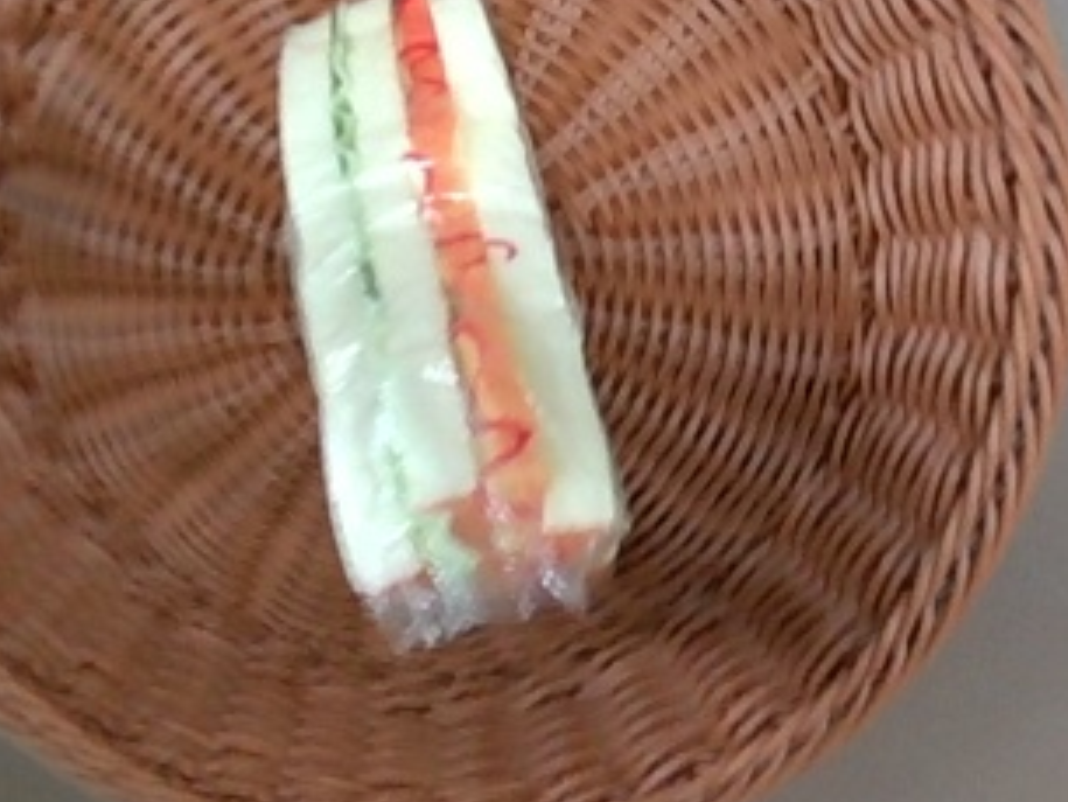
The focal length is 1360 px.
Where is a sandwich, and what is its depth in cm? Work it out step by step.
Pixel: (432, 323)
Endpoints: (301, 334), (563, 272)
Apparent size = √((563 - 301)² + (334 - 272)²) = 269 px
Actual size ≈ 5.4 cm
Distance from the camera = focal length · actual size / apparent size = 1360 · 5.4 / 269 = 27.3 cm
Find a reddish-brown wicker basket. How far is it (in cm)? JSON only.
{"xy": [842, 26], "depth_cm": 31.3}
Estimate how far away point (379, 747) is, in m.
0.350
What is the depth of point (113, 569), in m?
0.352
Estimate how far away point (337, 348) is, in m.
0.266
